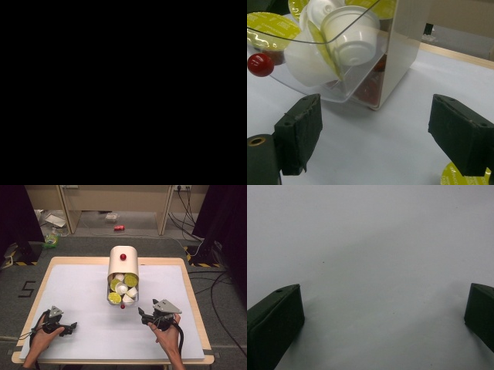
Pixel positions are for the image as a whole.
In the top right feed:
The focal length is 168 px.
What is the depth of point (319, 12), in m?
0.145
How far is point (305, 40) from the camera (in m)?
0.118
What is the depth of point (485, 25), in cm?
129.2
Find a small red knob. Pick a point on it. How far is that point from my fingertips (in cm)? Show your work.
Where the fingertips would meet: at (373, 102), depth: about 11.2 cm
Small red knob: at (259, 65), depth: about 11.7 cm
Forward = object depth - fingertip depth = 11.7 - 11.2 = 0.5 cm
Right of the fingertips: about -7.9 cm
Down from the fingertips: about -2.6 cm
Straight-line distance = sqrt(forward^2 + right^2 + down^2) = sqrt(0.5^2 + (-7.9)^2 + (-2.6)^2) = 8.3 cm
